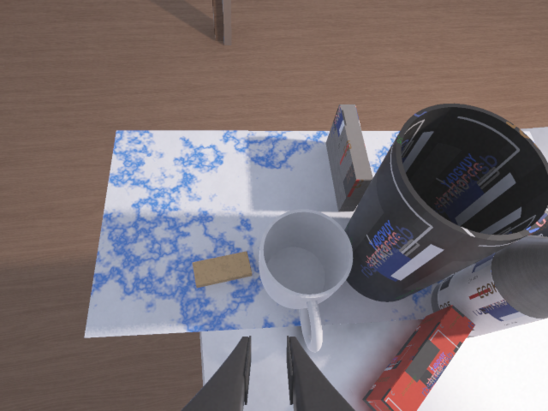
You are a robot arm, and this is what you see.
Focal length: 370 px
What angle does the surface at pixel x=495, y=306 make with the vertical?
About 0°.
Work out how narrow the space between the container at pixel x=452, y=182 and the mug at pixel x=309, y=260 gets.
About 0.7 cm.
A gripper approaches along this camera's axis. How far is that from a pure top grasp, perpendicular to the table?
About 28°.
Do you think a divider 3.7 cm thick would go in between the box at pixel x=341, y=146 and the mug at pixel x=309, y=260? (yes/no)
Yes.
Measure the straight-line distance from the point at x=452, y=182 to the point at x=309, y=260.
About 16.9 cm.
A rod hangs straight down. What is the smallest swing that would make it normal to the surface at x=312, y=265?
About 0°.
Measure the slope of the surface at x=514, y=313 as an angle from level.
About 90°.
